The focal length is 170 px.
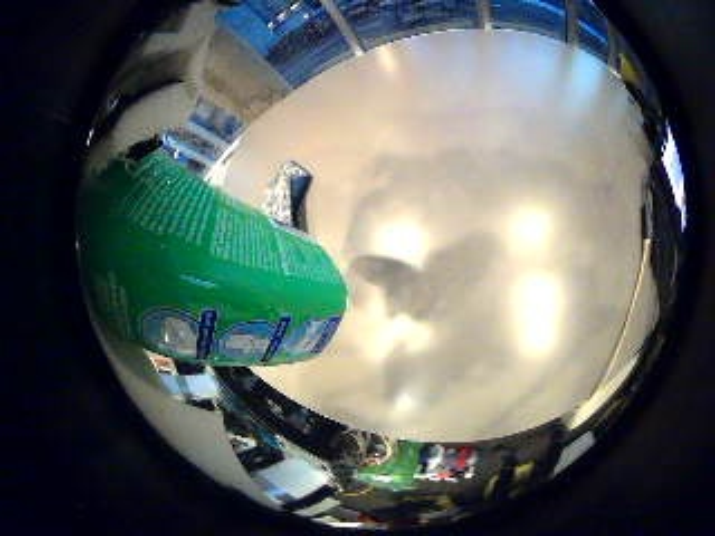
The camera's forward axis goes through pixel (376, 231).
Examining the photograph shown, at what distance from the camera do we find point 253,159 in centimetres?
47.9

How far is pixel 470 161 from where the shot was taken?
211 millimetres

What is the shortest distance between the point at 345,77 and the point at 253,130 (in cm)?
51.9

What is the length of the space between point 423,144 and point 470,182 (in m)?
0.096

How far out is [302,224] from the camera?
0.955 ft

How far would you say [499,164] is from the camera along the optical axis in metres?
0.195

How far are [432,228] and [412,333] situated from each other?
133 millimetres

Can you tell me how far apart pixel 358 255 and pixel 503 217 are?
0.198m

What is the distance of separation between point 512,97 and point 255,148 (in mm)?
778

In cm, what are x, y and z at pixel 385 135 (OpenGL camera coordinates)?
(0.6, 15.7, -27.8)

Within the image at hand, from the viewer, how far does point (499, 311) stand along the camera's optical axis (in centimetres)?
15.1

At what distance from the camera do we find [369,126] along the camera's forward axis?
0.300 metres

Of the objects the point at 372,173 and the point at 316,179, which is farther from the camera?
the point at 316,179

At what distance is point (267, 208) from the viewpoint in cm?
28.6

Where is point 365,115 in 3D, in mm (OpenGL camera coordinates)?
(-35, 227, -315)

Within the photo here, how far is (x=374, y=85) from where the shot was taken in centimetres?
34.0

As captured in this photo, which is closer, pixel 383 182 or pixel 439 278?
pixel 439 278

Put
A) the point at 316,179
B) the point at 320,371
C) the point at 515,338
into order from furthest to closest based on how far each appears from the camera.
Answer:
the point at 316,179
the point at 320,371
the point at 515,338

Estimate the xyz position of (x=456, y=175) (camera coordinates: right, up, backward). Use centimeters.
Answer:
(10.2, 6.6, -21.3)

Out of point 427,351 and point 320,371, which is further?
point 320,371

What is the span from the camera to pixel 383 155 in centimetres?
26.7

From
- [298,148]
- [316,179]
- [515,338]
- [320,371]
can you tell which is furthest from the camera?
[298,148]

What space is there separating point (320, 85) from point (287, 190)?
0.454 m
